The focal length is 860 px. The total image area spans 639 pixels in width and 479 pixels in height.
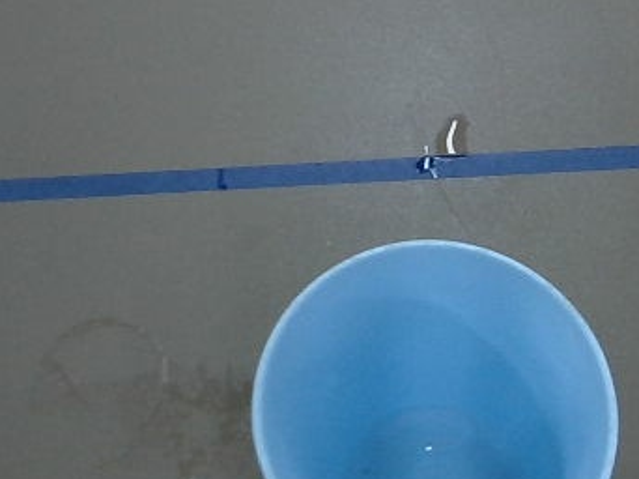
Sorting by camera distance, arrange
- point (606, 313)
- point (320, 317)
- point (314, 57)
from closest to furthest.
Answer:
point (320, 317), point (606, 313), point (314, 57)

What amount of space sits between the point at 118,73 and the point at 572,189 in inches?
7.41

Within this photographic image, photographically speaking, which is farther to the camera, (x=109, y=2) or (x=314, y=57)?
(x=109, y=2)

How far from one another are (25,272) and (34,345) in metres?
0.03

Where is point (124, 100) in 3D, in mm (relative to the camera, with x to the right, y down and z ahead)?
(-79, -56, 348)

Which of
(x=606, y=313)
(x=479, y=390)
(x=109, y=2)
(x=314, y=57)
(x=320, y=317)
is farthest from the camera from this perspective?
(x=109, y=2)

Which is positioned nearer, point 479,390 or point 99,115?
point 479,390

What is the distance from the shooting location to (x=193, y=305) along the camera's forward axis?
0.976 feet

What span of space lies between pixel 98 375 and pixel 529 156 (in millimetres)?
168

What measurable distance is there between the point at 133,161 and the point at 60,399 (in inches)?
3.69

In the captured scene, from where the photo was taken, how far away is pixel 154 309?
299 mm

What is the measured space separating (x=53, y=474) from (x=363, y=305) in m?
0.12

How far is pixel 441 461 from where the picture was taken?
26.0 centimetres

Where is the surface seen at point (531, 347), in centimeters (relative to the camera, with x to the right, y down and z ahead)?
(5.2, 2.6, 21.2)

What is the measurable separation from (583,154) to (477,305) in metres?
0.12

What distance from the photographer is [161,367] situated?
0.29 m

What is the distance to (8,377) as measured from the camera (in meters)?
0.29

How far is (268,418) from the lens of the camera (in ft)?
0.65

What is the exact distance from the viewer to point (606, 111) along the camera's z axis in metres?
0.32

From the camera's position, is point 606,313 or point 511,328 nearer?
point 511,328

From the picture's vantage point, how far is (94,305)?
0.30m

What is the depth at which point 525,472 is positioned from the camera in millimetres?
248

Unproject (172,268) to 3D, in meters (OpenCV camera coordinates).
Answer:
(-0.051, 0.010, 0.306)
